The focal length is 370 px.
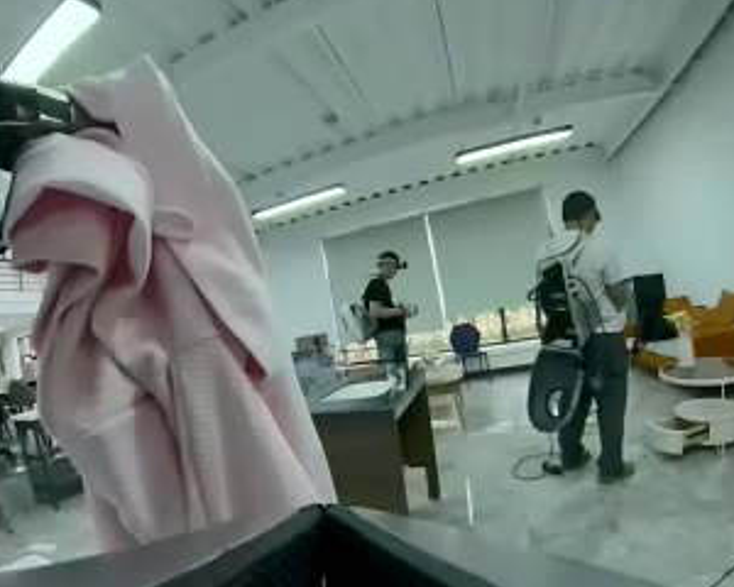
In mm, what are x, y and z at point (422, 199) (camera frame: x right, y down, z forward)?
(769, -1311, 5126)

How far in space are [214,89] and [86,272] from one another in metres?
2.849

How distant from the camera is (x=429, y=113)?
3.431 meters

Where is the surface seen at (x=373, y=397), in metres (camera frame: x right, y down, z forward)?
(0.028, 0.419, 1.457)

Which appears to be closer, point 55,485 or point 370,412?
point 370,412

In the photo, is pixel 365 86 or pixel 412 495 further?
pixel 365 86

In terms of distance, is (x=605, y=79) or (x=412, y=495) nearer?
(x=412, y=495)

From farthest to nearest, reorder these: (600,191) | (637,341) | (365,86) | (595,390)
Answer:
(600,191) > (637,341) > (365,86) > (595,390)

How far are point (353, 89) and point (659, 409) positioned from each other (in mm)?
3509

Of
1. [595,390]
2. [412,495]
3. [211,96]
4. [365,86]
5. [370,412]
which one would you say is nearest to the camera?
[370,412]

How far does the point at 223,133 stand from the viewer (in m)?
3.021

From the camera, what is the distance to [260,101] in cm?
273.0

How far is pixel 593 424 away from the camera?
2.510 metres

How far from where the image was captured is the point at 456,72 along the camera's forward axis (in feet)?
9.271

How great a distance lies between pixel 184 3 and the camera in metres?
1.616

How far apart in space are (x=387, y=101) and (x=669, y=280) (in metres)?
3.705

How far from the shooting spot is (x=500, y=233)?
4.955 metres

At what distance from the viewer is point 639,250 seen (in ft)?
13.996

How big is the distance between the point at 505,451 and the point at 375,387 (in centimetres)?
139.0

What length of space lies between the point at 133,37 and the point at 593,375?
316.2cm

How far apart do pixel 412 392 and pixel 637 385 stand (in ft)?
9.883

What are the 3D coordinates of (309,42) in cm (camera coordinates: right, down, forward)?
(-34.4, -166.2, 221.0)

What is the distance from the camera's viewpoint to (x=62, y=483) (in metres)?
2.258
